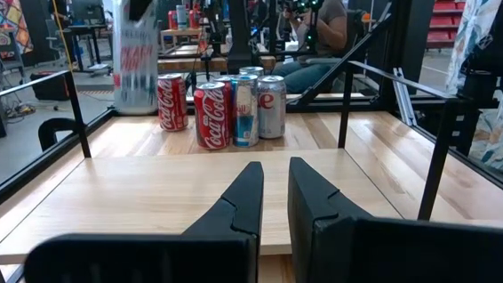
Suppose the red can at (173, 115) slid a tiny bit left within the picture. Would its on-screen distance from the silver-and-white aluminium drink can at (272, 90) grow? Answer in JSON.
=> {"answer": "yes"}
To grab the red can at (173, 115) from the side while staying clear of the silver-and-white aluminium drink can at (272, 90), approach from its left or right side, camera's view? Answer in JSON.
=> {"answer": "left"}
